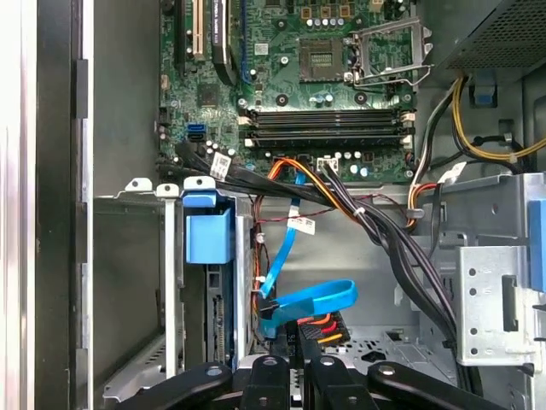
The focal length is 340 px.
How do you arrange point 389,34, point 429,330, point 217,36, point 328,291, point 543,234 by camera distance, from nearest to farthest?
point 543,234 → point 328,291 → point 217,36 → point 429,330 → point 389,34

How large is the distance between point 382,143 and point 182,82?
0.200 meters

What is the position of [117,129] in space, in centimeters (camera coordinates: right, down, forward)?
(-11.4, -5.9, 24.9)

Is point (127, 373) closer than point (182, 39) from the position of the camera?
Yes

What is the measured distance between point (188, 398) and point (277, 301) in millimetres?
135

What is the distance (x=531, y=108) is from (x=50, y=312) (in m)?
0.414

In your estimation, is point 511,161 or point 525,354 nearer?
point 525,354

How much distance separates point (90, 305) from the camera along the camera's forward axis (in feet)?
0.577

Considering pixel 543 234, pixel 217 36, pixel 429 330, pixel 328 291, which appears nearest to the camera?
pixel 543 234

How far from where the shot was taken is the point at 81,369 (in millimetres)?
174

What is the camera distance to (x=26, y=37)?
17.4 cm

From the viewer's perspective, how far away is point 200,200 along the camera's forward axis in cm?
18.0

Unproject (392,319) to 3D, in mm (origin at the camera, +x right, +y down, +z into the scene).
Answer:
(120, 109, 332)

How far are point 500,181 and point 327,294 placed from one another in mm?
117

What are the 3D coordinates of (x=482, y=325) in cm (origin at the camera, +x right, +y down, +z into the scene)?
(10.8, 5.9, 17.1)

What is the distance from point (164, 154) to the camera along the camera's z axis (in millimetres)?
322

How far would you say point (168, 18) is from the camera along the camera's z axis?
1.097ft

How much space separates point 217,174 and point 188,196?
8.4 centimetres

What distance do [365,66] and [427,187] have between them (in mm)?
126

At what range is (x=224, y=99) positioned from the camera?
1.078 ft

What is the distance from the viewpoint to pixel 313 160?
1.025 ft

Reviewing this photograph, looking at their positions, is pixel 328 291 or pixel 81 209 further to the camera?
pixel 328 291

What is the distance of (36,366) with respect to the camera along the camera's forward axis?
16.9 centimetres
